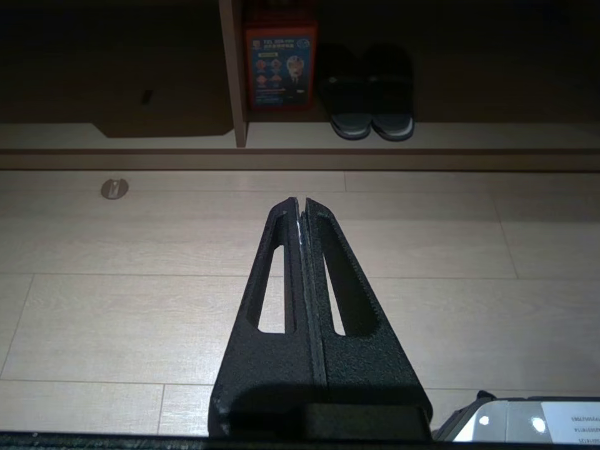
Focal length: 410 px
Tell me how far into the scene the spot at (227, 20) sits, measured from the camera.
588 mm
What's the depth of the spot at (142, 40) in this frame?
971 mm
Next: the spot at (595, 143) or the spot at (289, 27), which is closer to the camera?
the spot at (289, 27)
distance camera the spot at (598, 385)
700 mm
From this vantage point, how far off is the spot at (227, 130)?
845 mm
